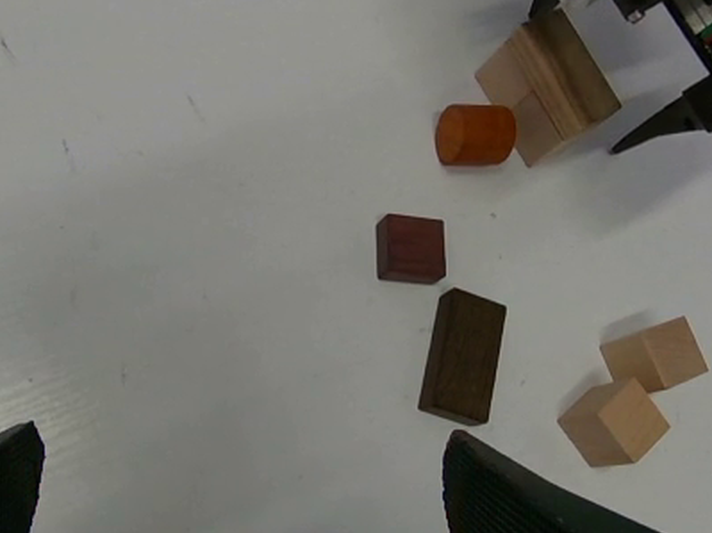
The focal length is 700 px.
Q: Would shifting the small dark red-brown cube at (411,248) to the right be the way to align it with the stationary gripper? Write 1 for yes and 0 for no.
A: 0
Q: From the long dark brown block at (463,355), is the gripper toward the left or right edge of the image?
A: left
Q: Would the fingertips stop short of being level with the small dark red-brown cube at (411,248) if the gripper moved 40 centimeters the way it points? Write 1 for yes and 0 for no.
A: 0
Q: The direction from the small dark red-brown cube at (411,248) to the long dark brown block at (463,355) in the image: down or up?
A: down
